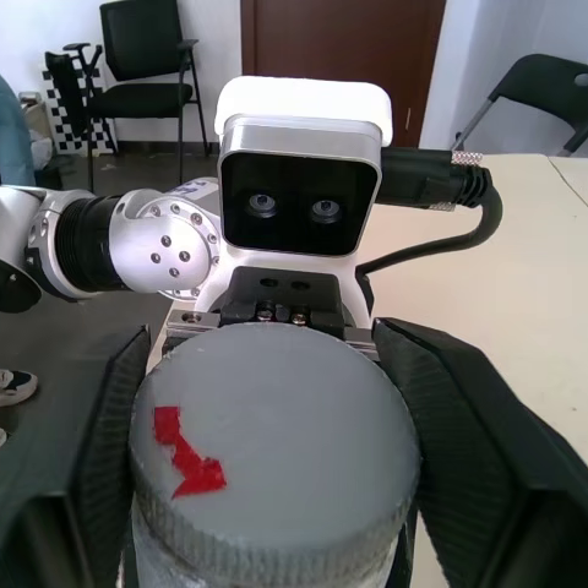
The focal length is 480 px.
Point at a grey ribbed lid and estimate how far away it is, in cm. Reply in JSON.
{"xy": [305, 425], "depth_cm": 7.4}
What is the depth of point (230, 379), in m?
0.081
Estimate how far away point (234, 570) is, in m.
0.062
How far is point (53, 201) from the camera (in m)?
0.266
